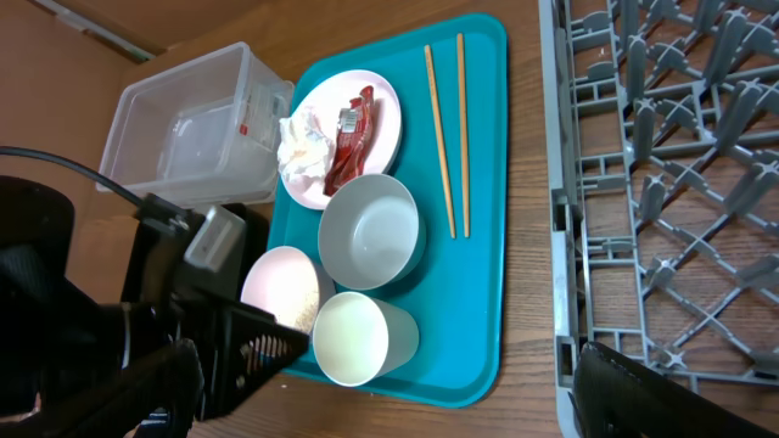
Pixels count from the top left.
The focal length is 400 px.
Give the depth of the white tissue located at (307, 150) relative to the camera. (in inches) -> 19.9 in.
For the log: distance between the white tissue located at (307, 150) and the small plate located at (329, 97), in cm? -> 7.9 cm.
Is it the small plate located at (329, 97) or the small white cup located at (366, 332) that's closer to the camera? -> The small white cup.
